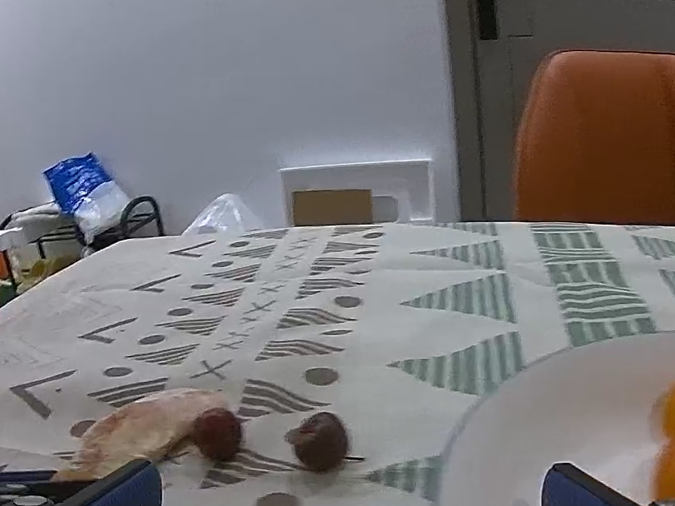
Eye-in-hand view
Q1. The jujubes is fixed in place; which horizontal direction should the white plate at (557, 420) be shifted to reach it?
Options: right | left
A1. left

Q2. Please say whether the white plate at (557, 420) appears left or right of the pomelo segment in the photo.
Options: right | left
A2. right

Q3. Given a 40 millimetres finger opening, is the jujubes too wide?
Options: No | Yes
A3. No

